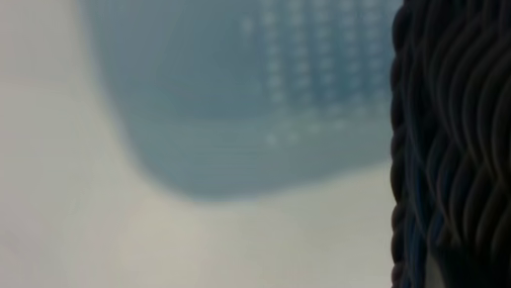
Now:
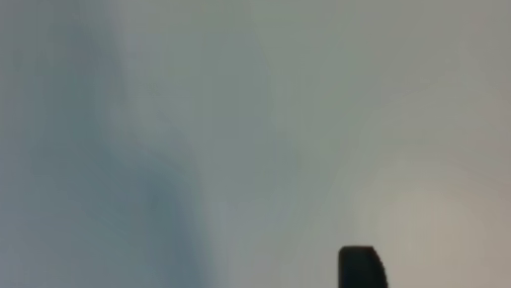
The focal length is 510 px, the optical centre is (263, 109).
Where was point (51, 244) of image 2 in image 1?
out of view
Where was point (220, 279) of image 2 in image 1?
out of view
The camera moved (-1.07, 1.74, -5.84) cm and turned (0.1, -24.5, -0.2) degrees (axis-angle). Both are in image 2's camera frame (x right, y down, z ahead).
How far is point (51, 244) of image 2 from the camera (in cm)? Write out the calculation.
Match in image 1: out of view, so can't triangulate
Estimated depth ~ 23.5 cm
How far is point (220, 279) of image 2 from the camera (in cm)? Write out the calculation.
Match in image 1: out of view, so can't triangulate
Estimated depth ~ 23.3 cm
